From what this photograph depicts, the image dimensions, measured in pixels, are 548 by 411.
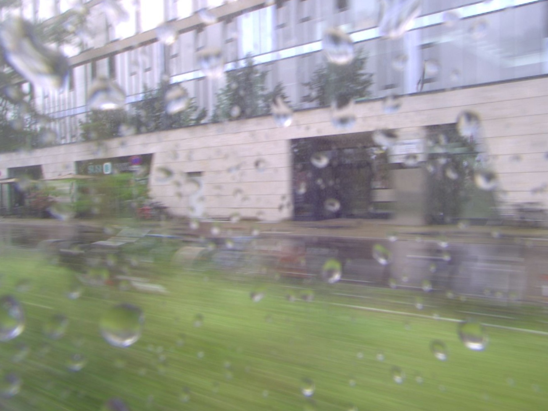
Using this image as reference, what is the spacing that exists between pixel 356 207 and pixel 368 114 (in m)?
6.63

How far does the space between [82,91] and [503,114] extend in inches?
535

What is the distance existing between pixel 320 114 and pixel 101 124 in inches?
559

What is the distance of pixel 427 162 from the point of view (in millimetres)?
15765

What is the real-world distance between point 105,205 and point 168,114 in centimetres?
2049

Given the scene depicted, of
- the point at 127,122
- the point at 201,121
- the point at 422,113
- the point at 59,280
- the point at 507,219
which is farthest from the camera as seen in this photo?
the point at 127,122

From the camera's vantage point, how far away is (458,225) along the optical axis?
14823 millimetres

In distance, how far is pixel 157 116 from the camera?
92.8ft

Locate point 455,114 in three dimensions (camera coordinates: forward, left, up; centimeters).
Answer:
(1459, -663, 320)

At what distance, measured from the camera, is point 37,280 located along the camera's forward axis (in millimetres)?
5304

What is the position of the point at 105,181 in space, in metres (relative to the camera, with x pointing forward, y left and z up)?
(4.56, 1.80, 0.25)

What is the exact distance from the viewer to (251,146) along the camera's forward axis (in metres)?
20.2

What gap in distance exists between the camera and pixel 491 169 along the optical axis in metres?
13.9

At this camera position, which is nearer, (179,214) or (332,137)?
(332,137)

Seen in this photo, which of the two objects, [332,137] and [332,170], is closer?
[332,137]

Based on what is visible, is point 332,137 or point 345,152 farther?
point 345,152

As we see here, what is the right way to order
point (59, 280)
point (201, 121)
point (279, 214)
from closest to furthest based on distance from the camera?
point (59, 280) < point (279, 214) < point (201, 121)

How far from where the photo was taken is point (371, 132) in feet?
54.3

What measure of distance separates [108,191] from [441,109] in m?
13.4

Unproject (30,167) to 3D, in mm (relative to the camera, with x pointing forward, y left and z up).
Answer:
(33098, 18746, 2807)

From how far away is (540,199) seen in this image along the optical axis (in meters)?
13.1

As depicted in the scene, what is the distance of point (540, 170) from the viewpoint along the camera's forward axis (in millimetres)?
13092

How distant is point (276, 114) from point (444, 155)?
7.93 metres
